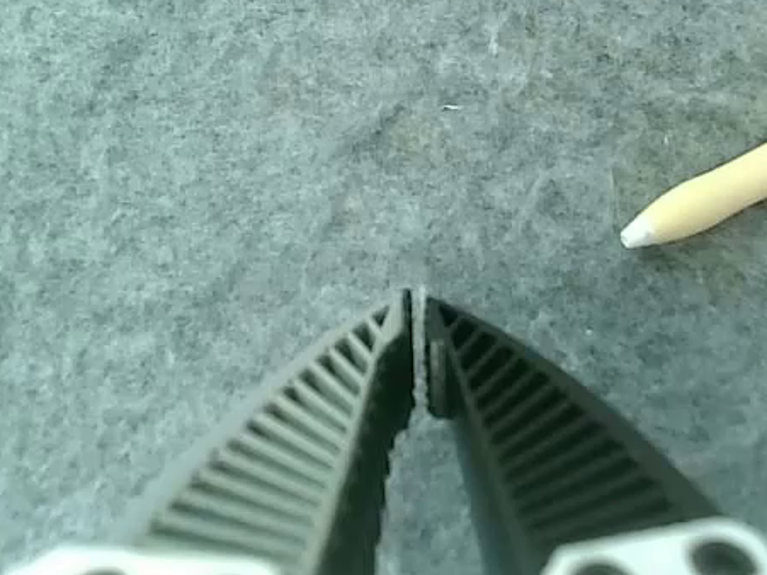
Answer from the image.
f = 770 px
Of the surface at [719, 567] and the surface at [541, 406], the surface at [541, 406] is lower.
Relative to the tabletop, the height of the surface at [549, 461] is 6.2 centimetres.
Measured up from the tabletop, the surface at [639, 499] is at 6.8 centimetres.
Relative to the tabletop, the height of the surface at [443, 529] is 0.0 centimetres.
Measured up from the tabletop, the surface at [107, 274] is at 0.0 centimetres.
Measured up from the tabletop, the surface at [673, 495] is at 6.8 centimetres.
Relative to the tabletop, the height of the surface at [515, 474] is 6.3 centimetres.
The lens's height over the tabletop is 15.9 centimetres.
